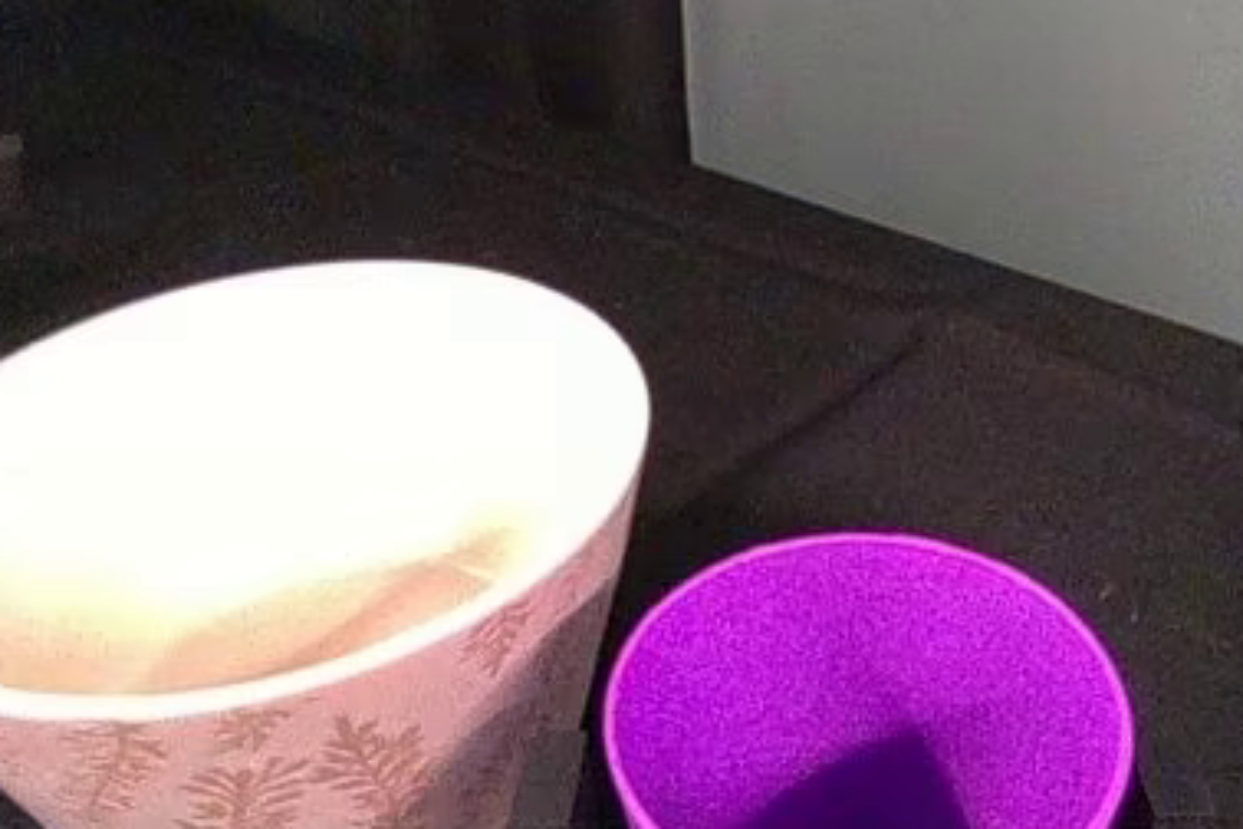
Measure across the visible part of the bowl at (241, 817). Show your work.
Actual size ~ 12.8 cm
Edge pixels: (36, 819), (520, 281)
Size in the image = sqrt((520 - 36)**2 + (819 - 281)**2) = 724 px
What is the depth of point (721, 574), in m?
0.156
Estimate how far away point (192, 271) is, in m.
0.457
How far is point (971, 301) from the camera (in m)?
0.409
